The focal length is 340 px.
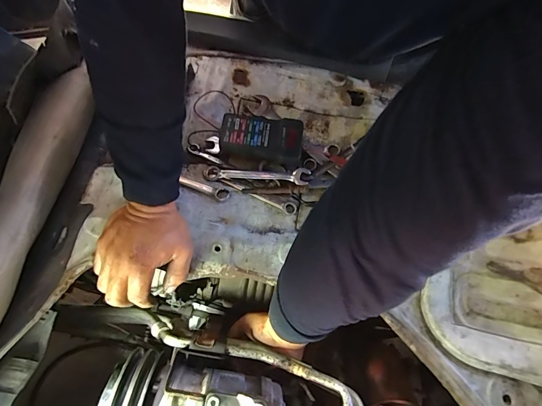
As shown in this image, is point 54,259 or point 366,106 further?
point 366,106

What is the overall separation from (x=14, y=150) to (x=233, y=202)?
290 millimetres

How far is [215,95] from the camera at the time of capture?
1.718ft

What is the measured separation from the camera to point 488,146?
145mm

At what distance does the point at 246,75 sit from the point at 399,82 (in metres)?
0.248

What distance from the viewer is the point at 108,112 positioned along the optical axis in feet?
1.087

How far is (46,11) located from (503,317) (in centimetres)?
96.9

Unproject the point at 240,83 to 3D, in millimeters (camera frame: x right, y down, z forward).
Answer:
(-49, -191, 545)

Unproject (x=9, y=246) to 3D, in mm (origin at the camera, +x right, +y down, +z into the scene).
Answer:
(-284, 48, 371)

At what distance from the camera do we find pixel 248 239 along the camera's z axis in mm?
463

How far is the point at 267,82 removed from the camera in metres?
0.549

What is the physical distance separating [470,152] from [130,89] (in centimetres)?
29.6

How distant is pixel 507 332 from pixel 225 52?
1.811ft

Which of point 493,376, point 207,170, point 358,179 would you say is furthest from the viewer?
point 207,170

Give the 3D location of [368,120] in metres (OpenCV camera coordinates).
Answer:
(0.154, -0.129, 0.537)

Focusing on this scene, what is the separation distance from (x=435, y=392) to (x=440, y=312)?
0.687 ft

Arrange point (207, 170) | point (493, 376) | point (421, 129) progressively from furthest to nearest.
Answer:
point (207, 170)
point (493, 376)
point (421, 129)

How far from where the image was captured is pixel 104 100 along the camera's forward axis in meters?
0.325

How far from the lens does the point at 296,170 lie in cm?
49.4

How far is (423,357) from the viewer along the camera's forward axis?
1.316ft

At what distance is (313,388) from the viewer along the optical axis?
0.682 meters

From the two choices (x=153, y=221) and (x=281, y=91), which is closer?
(x=153, y=221)

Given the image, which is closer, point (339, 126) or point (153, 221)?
point (153, 221)
